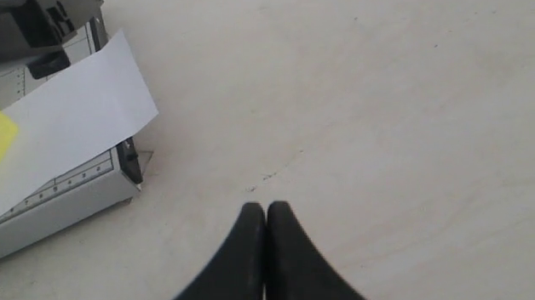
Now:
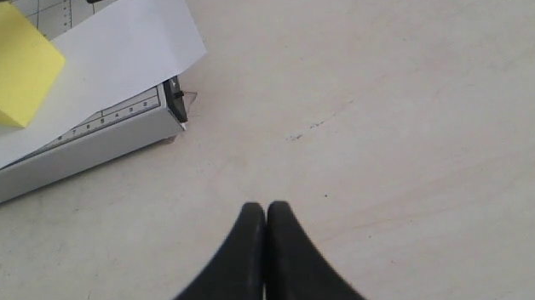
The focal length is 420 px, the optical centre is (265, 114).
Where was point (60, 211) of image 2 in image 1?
[14, 285]
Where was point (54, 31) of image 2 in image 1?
[7, 100]
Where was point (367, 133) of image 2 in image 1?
[317, 182]
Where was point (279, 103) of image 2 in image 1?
[233, 157]
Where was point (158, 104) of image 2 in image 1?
[112, 168]
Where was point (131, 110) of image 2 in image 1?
[84, 176]
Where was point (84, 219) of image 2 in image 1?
[39, 292]
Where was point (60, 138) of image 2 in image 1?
[12, 210]
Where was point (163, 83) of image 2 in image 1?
[117, 146]
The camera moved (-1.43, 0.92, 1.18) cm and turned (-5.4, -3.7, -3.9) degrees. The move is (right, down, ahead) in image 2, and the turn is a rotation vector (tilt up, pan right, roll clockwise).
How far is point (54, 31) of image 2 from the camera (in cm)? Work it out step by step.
In image 1: (7, 100)
Lens distortion: small
With the camera's turn undone = (7, 100) rotated by (5.4, 3.7, 3.9) degrees = (44, 45)
Shift in y = 45 - 31 = 14 px
Pixels from centre = 45 - 114 = -69 px
Depth = (focal length * move down - pixels from centre * move ahead) / shift = (420 * 0.92 - (-69) * 1.18) / 14 = (386.4 - (-81.42)) / 14 = 467.82 / 14 = 33.4 cm
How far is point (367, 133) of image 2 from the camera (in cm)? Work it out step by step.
In image 1: (317, 182)
Lens distortion: small
With the camera's turn undone = (317, 182) rotated by (5.4, 3.7, 3.9) degrees = (341, 147)
Shift in x = 341 - 367 = -26 px
Pixels from centre = 341 - 265 = 76 px
Depth = (focal length * move right - pixels from centre * move ahead) / shift = (420 * (-1.43) - 76 * 1.18) / (-26) = (-600.6 - 89.68) / (-26) = -690.28 / (-26) = 26.5 cm
